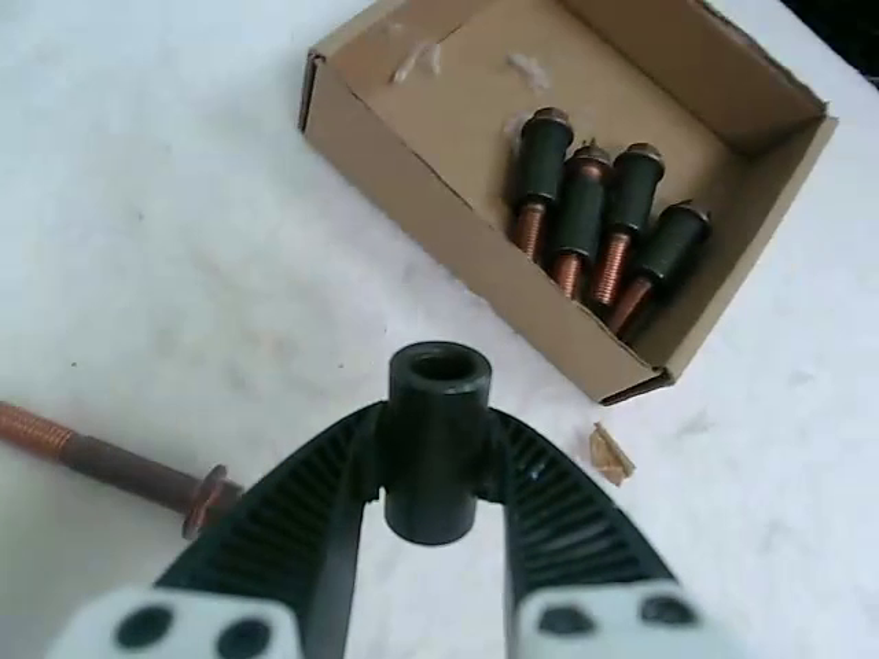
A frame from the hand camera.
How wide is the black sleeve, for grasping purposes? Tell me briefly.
In reality, the black sleeve is 19 mm wide.
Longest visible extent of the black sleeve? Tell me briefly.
The object referred to as the black sleeve is roughly 43 mm long.
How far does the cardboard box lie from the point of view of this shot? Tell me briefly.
In camera coordinates, the cardboard box has a depth of 224 mm.
